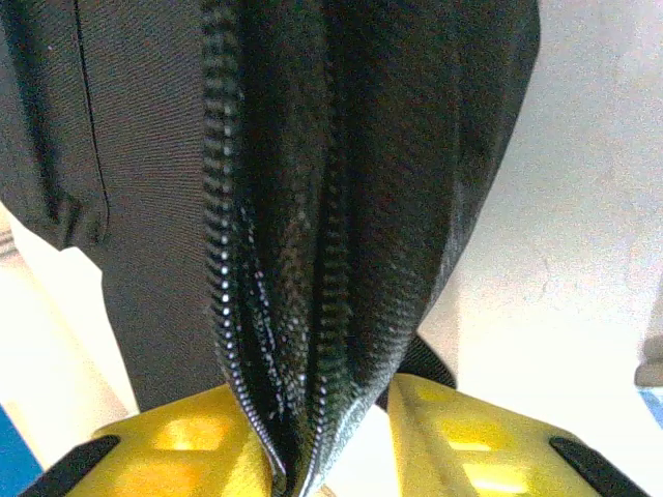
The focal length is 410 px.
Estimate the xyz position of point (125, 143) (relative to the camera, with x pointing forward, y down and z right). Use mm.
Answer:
(189, -49, -95)

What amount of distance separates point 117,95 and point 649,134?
0.191 metres

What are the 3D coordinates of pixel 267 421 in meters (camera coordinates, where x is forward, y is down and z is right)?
(0.072, 0.031, -0.011)

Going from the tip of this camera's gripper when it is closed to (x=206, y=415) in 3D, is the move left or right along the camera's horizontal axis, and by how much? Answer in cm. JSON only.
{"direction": "left", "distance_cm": 2.3}

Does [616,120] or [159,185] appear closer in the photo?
[616,120]

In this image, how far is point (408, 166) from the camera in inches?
2.99

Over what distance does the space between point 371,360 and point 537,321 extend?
63 mm

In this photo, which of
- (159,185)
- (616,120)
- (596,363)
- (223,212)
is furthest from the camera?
(159,185)

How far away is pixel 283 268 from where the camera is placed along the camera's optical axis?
0.220ft

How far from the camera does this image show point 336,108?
6.9 cm

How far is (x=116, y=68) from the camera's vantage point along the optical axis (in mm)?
171

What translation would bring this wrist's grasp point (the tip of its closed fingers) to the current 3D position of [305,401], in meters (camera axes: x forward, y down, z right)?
(-0.024, -0.007, -0.006)

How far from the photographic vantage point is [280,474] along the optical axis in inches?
3.09

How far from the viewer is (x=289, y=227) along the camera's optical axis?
0.066 meters

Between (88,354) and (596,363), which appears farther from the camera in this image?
(88,354)

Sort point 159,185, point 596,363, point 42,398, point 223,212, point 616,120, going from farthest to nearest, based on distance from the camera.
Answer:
point 42,398, point 159,185, point 596,363, point 616,120, point 223,212

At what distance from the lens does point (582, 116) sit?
87mm

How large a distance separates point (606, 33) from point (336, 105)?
0.057m

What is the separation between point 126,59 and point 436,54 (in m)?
0.143

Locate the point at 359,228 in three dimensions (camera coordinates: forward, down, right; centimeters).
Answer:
(7.4, -0.4, 0.6)

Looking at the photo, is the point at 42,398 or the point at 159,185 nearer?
the point at 159,185

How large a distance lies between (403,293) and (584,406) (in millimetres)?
79

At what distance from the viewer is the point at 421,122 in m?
0.076

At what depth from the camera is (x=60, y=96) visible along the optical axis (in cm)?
19.7

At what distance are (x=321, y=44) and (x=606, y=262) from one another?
8.2 cm

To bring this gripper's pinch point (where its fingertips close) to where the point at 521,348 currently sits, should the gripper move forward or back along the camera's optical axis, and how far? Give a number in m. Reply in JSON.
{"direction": "forward", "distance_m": 0.027}

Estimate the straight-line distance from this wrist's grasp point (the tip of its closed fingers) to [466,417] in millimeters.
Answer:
32
